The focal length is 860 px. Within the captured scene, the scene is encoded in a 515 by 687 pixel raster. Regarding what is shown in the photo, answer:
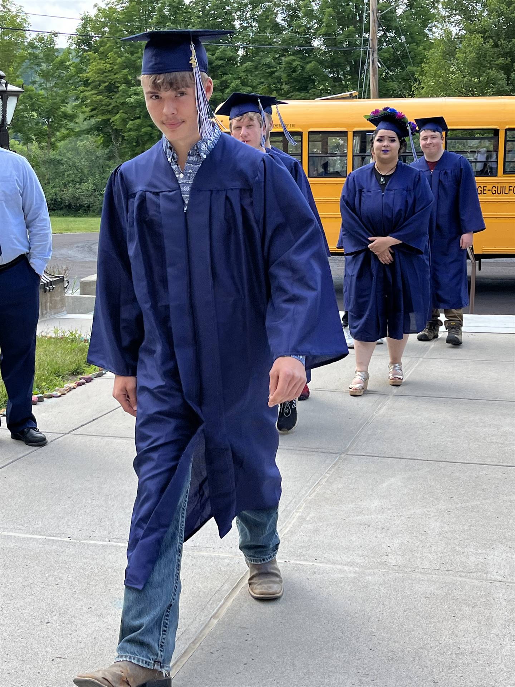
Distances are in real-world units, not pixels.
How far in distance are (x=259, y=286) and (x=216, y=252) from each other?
0.19m

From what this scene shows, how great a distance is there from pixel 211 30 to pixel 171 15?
4294cm

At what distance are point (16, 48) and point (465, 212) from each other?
138 feet

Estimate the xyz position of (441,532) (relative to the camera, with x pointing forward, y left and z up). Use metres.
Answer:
(3.72, -0.79, -0.82)

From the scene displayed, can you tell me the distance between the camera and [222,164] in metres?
2.63

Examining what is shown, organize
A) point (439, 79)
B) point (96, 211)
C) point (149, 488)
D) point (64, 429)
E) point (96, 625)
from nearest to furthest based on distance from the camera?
point (149, 488) → point (96, 625) → point (64, 429) → point (439, 79) → point (96, 211)

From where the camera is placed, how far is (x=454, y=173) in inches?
321

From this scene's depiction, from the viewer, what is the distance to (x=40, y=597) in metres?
3.16

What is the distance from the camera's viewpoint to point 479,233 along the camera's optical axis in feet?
44.5

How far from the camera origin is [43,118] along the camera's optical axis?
43.8m

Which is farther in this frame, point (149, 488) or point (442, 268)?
point (442, 268)

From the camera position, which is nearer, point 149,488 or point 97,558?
point 149,488

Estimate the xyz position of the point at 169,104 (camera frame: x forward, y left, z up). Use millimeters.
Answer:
(2598, 265, 721)

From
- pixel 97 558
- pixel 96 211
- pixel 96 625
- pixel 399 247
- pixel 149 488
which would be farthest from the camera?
pixel 96 211

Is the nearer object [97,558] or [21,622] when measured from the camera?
[21,622]

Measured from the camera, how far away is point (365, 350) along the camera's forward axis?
6.46 m

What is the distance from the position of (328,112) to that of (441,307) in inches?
263

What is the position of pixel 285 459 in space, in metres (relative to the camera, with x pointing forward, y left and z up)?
(4.82, -0.16, -0.65)

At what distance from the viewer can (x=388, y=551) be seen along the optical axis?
3.54m

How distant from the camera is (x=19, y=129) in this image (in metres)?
42.8

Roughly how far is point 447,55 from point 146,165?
2397cm

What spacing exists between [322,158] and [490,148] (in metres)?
2.67

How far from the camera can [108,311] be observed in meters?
2.78
